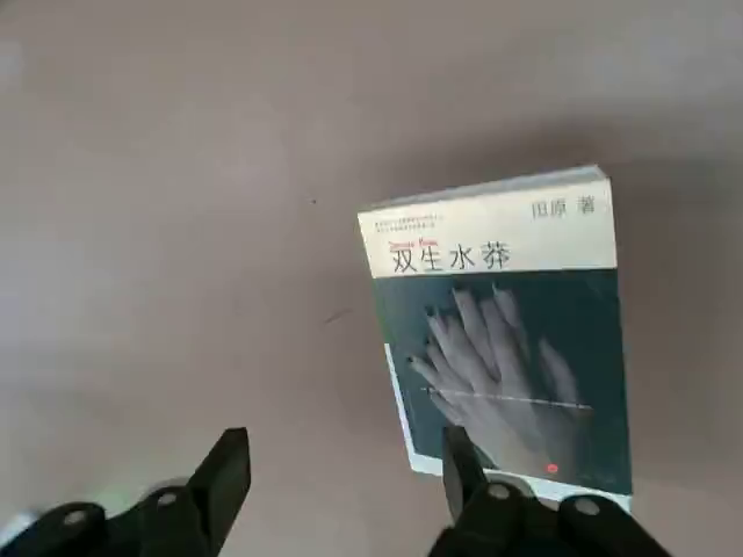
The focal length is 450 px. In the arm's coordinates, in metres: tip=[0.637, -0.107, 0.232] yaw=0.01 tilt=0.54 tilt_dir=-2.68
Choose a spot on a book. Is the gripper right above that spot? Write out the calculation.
Book: at (505, 337)
Where the gripper would land: (485, 283)
Gap right in the picture ≈ 0.017 m
Gap up in the picture ≈ -0.037 m
Picture right, in the arm's axes = (cos(yaw), sin(yaw)) = (cos(0.01), sin(0.01)) = (1.000, 0.010)
Picture up, in the arm's axes = (-sin(yaw), cos(yaw)) = (-0.010, 1.000)
Move = gap right · picture right + gap up · picture up = 0.017 · (1.000, 0.010) + (-0.037) · (-0.010, 1.000) = (0.017, -0.037) m
Target = tip + move = (0.637, -0.107) + (0.017, -0.037) = (0.654, -0.144) m
Length of the move = √(0.017² + (-0.037)²) = 0.041 m
Lined up (within 0.02 m)? 0.041 ≥ 0.02, so no
